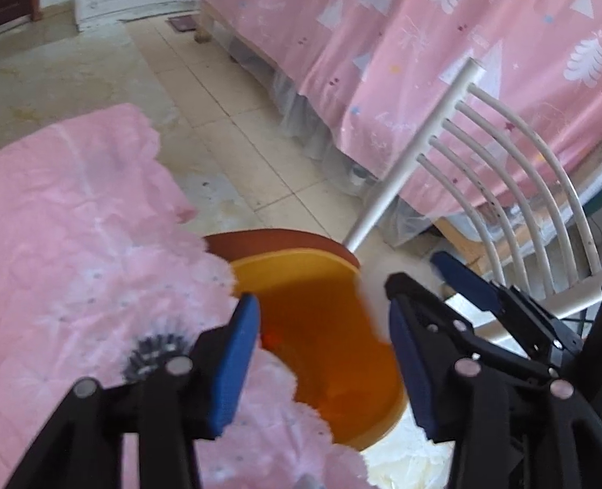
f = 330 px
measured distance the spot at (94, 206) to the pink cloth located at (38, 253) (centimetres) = 5.3
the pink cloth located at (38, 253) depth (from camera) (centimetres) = 16.9
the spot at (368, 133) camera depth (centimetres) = 109.2
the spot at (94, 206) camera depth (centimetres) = 19.9
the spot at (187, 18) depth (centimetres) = 180.2
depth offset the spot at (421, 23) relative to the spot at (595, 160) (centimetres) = 24.9
